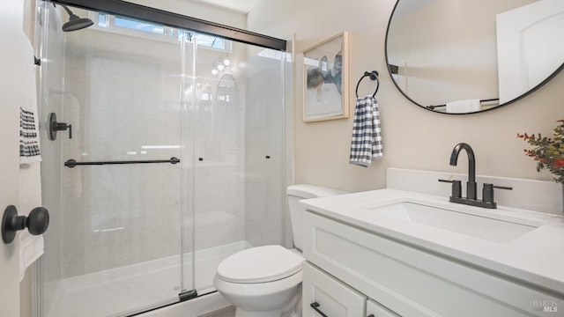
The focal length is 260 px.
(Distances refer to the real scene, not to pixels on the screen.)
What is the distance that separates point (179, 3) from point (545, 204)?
9.53 ft

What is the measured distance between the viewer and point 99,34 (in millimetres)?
2043

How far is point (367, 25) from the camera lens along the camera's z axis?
144 centimetres

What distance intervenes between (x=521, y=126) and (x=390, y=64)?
62cm

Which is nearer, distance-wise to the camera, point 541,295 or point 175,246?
point 541,295

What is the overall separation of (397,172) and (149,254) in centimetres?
215

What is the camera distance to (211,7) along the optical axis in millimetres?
2578

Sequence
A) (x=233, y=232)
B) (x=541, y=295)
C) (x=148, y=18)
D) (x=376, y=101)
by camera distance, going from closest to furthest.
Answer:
(x=541, y=295)
(x=376, y=101)
(x=148, y=18)
(x=233, y=232)

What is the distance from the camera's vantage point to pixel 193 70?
85.8 inches

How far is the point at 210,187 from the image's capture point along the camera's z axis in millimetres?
2469

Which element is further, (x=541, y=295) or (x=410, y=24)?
(x=410, y=24)

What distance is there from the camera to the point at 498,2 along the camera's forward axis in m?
0.94

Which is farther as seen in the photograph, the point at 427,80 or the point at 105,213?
the point at 105,213

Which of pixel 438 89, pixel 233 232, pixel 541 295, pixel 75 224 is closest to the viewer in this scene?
pixel 541 295

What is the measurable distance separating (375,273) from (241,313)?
93 cm

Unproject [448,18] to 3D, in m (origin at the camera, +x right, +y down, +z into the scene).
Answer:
(0.71, -0.60, 1.09)

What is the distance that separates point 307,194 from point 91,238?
5.96 ft

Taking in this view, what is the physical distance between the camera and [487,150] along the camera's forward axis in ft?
3.24

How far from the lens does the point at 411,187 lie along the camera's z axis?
1.19 meters

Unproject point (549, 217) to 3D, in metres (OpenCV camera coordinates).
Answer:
(0.82, 0.18, 0.79)

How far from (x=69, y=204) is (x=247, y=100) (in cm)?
170

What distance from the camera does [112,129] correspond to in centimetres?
213

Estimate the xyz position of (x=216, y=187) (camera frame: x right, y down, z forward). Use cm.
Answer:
(-64, 28, 250)
